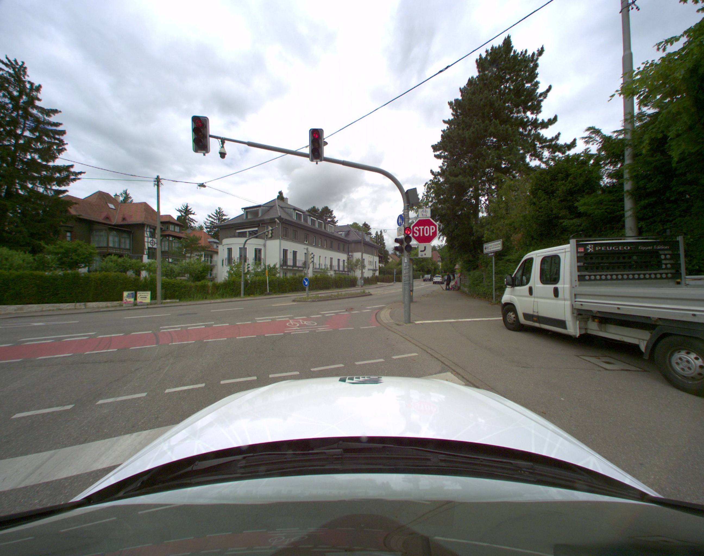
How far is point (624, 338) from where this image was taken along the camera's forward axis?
4.45 metres

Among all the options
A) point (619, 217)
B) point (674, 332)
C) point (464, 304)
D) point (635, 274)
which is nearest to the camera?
point (674, 332)

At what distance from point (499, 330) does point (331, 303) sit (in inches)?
400

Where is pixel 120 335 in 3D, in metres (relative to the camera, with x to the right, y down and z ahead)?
(-6.80, 1.66, 7.56)

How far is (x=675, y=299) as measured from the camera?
337 cm

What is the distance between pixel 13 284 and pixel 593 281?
99.5ft

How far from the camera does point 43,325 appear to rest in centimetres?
1018

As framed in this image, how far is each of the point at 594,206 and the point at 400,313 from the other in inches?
276

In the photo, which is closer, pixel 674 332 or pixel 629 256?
pixel 674 332

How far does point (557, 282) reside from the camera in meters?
5.52

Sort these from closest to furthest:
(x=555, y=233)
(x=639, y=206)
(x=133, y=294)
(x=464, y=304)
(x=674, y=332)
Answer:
(x=674, y=332), (x=639, y=206), (x=555, y=233), (x=464, y=304), (x=133, y=294)

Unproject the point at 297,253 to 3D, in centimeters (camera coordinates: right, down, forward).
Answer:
(-897, -331, 3939)

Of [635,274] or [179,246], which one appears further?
[179,246]

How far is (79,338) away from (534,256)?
12089 millimetres

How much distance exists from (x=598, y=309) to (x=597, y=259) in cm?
169

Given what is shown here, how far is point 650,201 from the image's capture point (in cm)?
659

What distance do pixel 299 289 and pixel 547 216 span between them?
25700 mm

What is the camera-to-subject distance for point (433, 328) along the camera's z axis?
7.85 m

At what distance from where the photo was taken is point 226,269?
35.6 metres

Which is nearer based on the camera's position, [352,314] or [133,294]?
[352,314]

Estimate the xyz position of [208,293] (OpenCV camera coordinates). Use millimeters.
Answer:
(-13539, 1572, 24038)

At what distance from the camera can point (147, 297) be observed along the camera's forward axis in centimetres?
2007

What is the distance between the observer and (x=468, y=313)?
34.6ft
